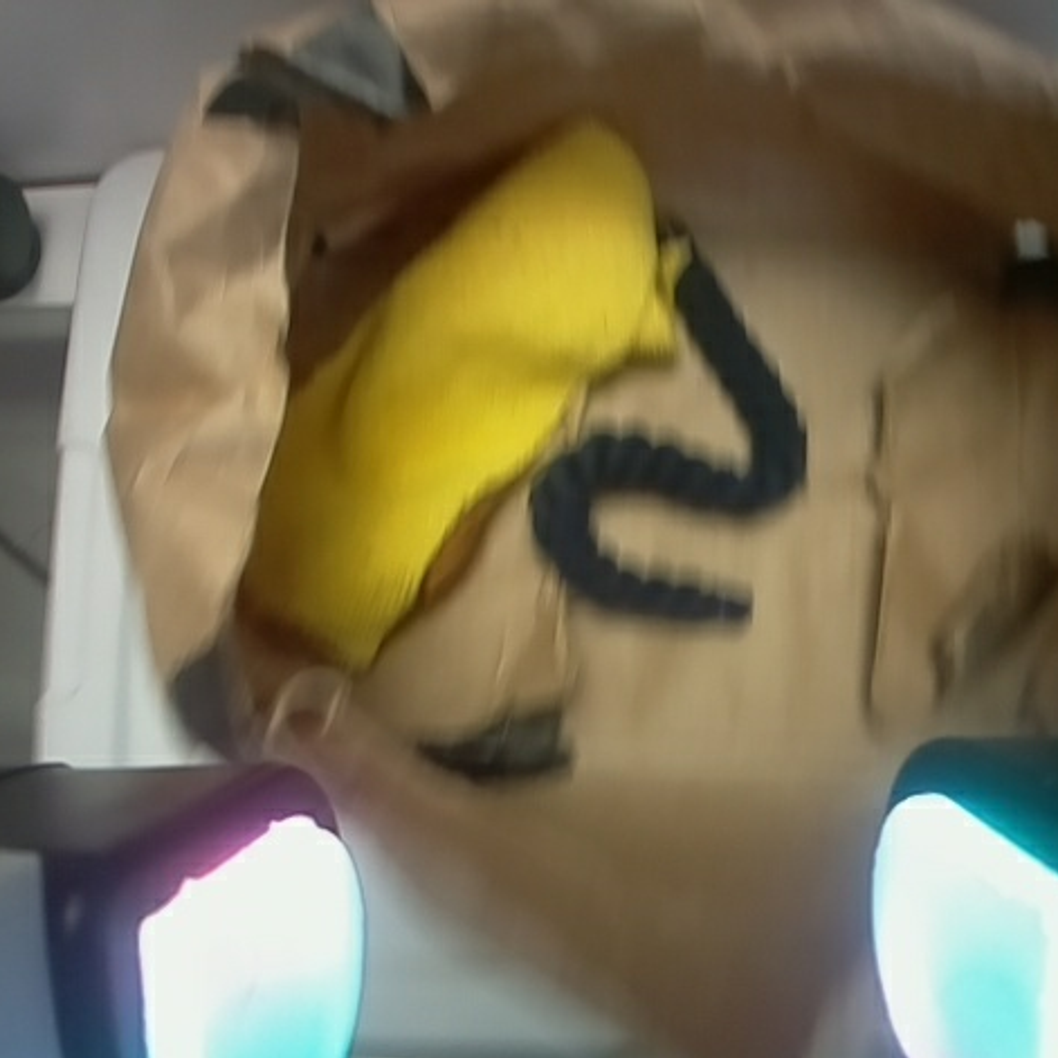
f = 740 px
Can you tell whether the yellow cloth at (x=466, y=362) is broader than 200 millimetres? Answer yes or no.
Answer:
no
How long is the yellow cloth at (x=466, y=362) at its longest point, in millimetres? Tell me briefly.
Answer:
The object referred to as the yellow cloth at (x=466, y=362) is roughly 176 millimetres long.
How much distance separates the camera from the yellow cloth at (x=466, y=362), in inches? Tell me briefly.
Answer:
The range from the camera to the yellow cloth at (x=466, y=362) is 9 inches.
